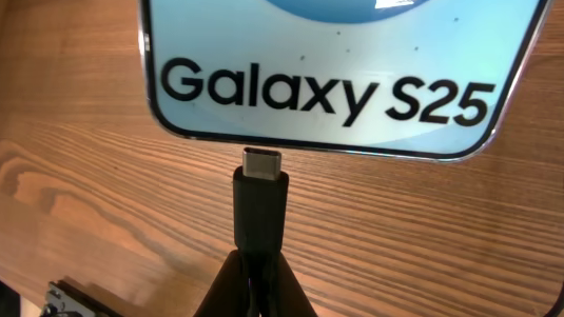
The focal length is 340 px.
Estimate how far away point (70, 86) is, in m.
0.577
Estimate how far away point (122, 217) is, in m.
0.466
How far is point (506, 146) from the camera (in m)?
0.267
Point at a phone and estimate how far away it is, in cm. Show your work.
Pixel: (350, 53)
Edges: (142, 56), (526, 56)
Size in the image = 526 − 142 = 384 px
Real size ≈ 7.0 cm
Distance = focal length × real size ÷ size in the image = 340 × 7.0 ÷ 384 = 6.2 cm
